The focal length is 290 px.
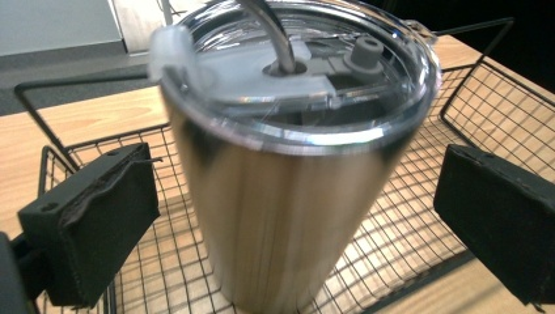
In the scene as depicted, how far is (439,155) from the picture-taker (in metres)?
0.305

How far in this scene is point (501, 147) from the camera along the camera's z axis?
322 millimetres

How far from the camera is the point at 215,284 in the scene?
20.5 cm

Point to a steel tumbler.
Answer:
(275, 190)

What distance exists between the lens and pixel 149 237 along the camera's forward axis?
0.733ft

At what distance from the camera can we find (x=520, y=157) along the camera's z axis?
313 mm

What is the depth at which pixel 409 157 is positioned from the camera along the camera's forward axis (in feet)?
0.980

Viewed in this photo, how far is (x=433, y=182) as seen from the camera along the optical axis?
0.282m
